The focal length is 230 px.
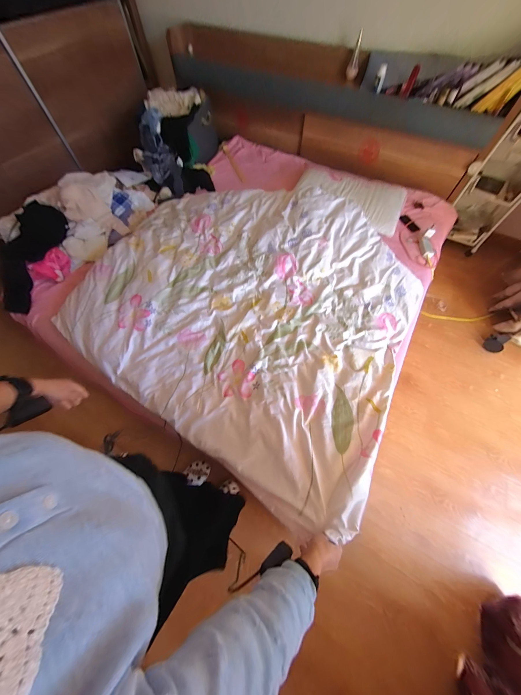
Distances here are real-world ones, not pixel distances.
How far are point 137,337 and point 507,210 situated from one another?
2.613 m

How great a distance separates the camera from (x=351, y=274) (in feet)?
3.994

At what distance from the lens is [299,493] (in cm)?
62.8

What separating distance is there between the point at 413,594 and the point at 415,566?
9.5 cm

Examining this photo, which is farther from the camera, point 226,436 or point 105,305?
point 105,305

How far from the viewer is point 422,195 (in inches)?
64.78

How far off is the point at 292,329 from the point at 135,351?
71.9cm

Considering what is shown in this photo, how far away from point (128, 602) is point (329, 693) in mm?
1300

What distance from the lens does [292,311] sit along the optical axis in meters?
1.123

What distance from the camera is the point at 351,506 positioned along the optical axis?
23.31 inches

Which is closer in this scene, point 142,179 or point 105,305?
point 105,305

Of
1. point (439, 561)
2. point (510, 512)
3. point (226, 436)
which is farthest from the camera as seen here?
point (510, 512)

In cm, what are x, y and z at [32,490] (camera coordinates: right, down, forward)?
(-20.5, 12.8, 20.7)

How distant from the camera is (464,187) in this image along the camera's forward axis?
161.5 centimetres

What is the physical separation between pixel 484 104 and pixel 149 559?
2.390 metres

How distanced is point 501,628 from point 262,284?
175.5 centimetres

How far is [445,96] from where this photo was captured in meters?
1.358

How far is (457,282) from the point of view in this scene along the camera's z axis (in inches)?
67.31

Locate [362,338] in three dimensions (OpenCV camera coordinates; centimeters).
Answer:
(48.1, -4.3, 107.9)

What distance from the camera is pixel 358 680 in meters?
0.827

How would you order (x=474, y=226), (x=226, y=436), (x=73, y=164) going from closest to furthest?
(x=226, y=436), (x=73, y=164), (x=474, y=226)

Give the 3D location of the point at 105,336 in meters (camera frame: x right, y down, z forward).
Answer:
(-0.701, -0.049, 1.038)

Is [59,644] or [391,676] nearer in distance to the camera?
[59,644]
